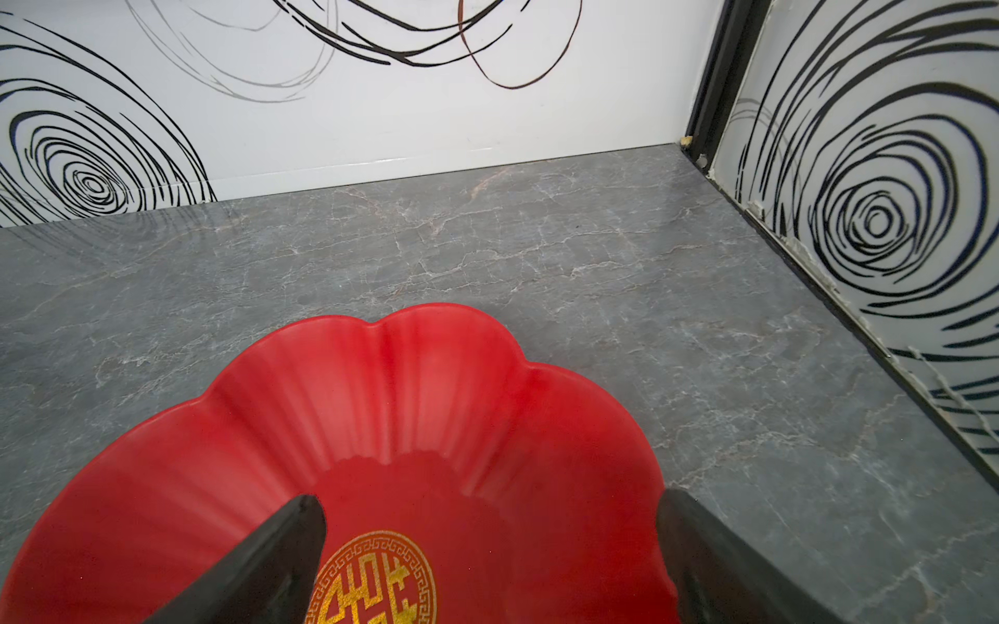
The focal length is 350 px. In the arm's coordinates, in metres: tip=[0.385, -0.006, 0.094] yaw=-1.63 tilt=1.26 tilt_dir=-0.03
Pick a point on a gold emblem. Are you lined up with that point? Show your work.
Gold emblem: at (378, 583)
Spot straight below the gripper: (502, 576)
Offset right in the picture ≈ -0.057 m
Offset up in the picture ≈ 0.000 m
Picture right, in the arm's axes = (cos(yaw), sin(yaw)) = (cos(-1.63), sin(-1.63)) = (-0.059, -0.998)
Picture up, in the arm's axes = (-sin(yaw), cos(yaw)) = (0.998, -0.059)
Move = offset right * picture right + offset up * picture up = -0.057 * (-0.059, -0.998) + 0.000 * (0.998, -0.059) = (0.003, 0.057) m
New position = tip + move = (0.385, -0.006) + (0.003, 0.057) = (0.388, 0.051) m
Distance to move = sqrt(0.003^2 + 0.057^2) = 0.057 m
Lined up (within 0.02 m)? 0.057 >= 0.02, so no
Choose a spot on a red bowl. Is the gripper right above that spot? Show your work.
Red bowl: at (404, 388)
Spot straight below the gripper: (502, 576)
Offset right in the picture ≈ -0.051 m
Offset up in the picture ≈ 0.079 m
Picture right, in the arm's axes = (cos(yaw), sin(yaw)) = (cos(-1.63), sin(-1.63)) = (-0.059, -0.998)
Picture up, in the arm's axes = (-sin(yaw), cos(yaw)) = (0.998, -0.059)
Move = offset right * picture right + offset up * picture up = -0.051 * (-0.059, -0.998) + 0.079 * (0.998, -0.059) = (0.082, 0.046) m
New position = tip + move = (0.385, -0.006) + (0.082, 0.046) = (0.467, 0.040) m
Distance to move = sqrt(0.082^2 + 0.046^2) = 0.094 m
Lined up (within 0.02 m)? 0.094 >= 0.02, so no
